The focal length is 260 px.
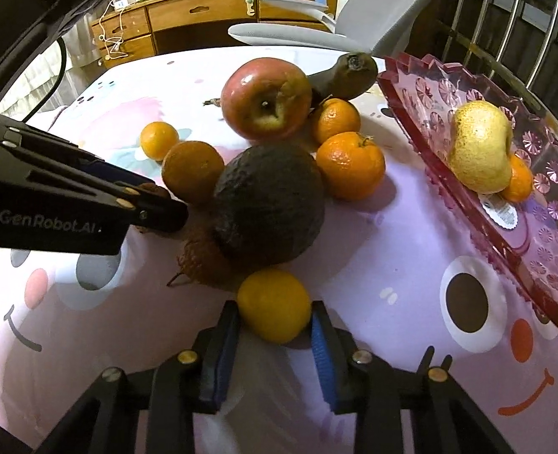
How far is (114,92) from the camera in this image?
0.893 feet

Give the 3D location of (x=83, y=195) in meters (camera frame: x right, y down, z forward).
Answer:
(-0.062, -0.011, 0.065)

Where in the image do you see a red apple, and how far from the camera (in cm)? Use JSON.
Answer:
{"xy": [266, 98], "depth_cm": 15.3}

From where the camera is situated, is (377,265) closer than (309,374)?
No

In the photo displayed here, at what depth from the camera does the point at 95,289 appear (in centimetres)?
13.0

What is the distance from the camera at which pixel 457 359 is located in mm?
109

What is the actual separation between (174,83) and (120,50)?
1125mm

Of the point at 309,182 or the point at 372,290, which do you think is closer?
the point at 309,182

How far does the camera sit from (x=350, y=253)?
0.15 meters

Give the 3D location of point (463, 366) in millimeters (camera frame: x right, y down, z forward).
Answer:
(110, 80, 106)

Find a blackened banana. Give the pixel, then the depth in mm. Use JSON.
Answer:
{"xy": [344, 73], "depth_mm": 129}

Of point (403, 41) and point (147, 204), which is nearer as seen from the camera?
point (147, 204)

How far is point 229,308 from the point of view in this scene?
0.11 metres

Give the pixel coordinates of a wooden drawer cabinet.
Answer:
(197,14)

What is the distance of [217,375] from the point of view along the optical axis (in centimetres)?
6.9

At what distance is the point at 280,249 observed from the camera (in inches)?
4.34

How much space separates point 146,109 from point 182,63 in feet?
0.43

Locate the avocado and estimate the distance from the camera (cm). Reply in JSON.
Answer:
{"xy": [272, 207], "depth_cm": 10.3}

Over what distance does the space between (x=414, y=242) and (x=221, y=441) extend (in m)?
0.16

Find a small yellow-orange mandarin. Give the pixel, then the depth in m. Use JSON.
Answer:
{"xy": [275, 308], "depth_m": 0.102}

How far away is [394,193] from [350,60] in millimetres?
96

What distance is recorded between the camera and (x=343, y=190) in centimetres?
15.1

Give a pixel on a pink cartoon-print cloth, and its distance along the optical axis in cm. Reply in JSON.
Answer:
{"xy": [356, 245], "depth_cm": 14.9}
